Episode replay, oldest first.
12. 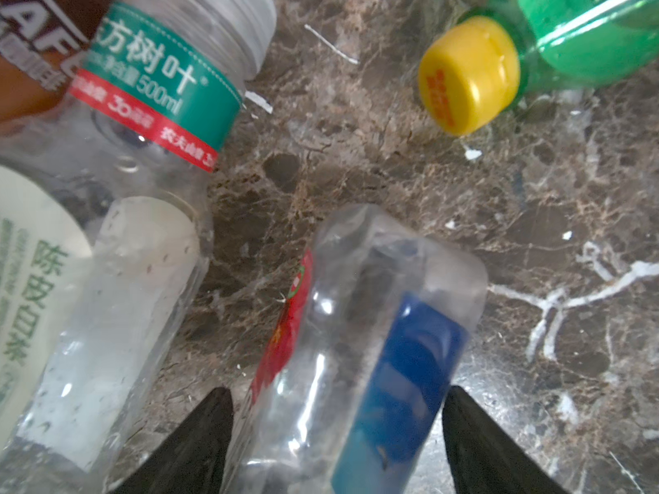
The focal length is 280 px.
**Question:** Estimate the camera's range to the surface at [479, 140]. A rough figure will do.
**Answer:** Roughly 12 cm

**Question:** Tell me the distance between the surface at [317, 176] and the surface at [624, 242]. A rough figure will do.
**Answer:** Roughly 14 cm

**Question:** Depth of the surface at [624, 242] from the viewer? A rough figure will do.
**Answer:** Roughly 12 cm

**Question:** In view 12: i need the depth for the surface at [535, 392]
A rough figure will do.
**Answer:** Roughly 13 cm

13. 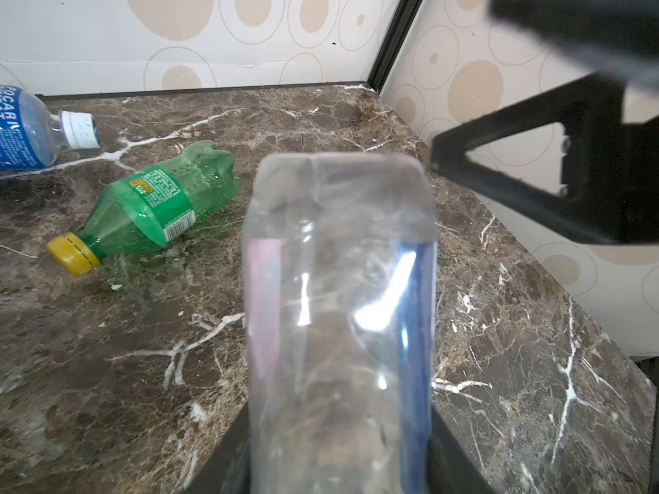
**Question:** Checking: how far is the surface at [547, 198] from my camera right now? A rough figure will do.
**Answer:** Roughly 12 cm

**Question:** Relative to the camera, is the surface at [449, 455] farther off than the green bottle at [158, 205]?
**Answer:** Nope

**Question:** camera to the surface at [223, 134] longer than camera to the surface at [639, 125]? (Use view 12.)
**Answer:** Nope

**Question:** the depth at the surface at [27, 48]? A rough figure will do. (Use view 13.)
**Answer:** Roughly 31 cm

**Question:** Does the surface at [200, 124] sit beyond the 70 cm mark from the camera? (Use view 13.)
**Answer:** Nope

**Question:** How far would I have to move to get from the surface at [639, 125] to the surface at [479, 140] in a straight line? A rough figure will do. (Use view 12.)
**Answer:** Roughly 7 cm

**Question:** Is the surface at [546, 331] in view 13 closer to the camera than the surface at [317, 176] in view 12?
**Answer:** Nope

